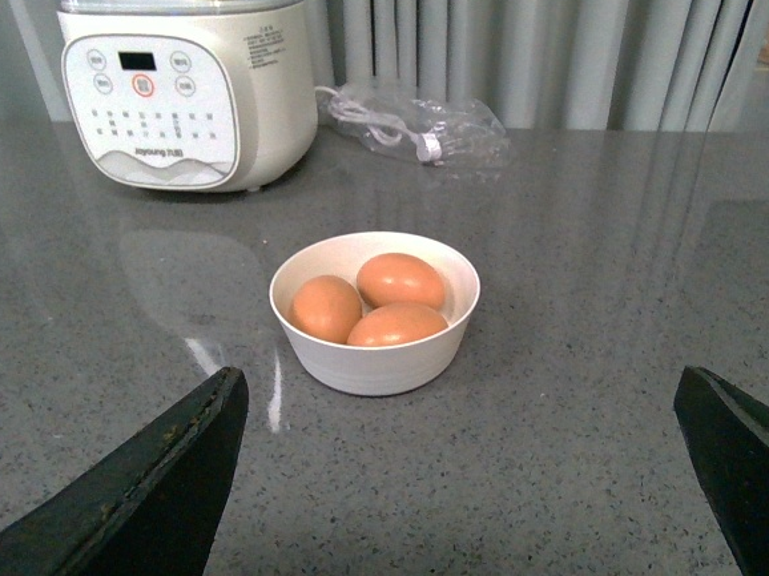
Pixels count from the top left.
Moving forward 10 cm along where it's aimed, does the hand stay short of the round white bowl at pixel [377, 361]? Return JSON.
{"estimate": true}
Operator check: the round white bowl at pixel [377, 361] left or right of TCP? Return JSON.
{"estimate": "left"}
